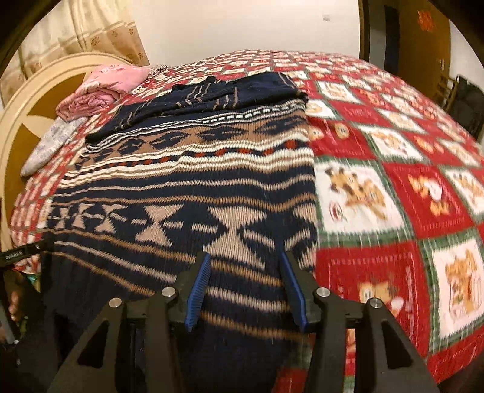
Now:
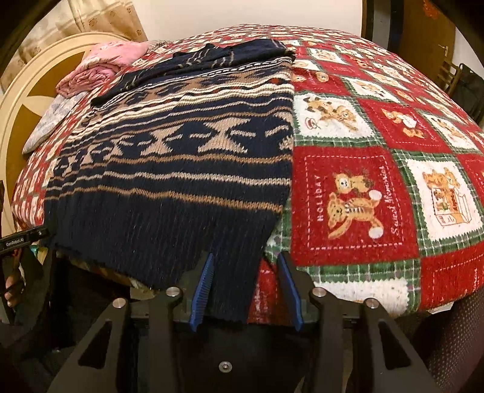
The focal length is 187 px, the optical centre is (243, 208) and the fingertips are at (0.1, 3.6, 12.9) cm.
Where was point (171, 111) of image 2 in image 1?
[168, 177]
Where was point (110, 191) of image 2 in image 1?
[106, 276]
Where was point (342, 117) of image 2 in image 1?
[370, 199]
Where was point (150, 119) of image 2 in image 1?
[145, 185]
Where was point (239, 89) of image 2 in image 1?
[248, 153]
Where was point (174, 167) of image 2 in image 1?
[176, 268]
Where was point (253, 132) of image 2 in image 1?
[271, 240]
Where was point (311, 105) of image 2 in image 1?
[334, 180]
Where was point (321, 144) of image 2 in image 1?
[348, 244]
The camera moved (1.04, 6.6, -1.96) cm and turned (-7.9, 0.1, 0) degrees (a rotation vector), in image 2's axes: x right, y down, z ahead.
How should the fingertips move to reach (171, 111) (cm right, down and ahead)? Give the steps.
Same point in image 1: (168, 177)
Lens distortion: too large to triangulate
Depth ≈ 20.3 cm
Right of the camera ≈ -9.3 cm
Down from the camera ≈ -12.5 cm
Offset = (right, down, depth) − fingertips = (-9.3, -12.5, 20.3) − (0.1, 3.6, 12.9) = (-9.4, -16.1, 7.4) cm
If I closed now, would that point be between the fingertips? no
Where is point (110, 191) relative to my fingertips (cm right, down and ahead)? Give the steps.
Same point in image 1: (106, 276)
Lens distortion: too large to triangulate
Depth ≈ 15.9 cm
Right of the camera ≈ -14.1 cm
Down from the camera ≈ -1.8 cm
Offset = (right, down, depth) − fingertips = (-14.1, -1.8, 15.9) − (0.1, 3.6, 12.9) = (-14.2, -5.4, 3.0) cm
If I closed now, would that point be between the fingertips? no
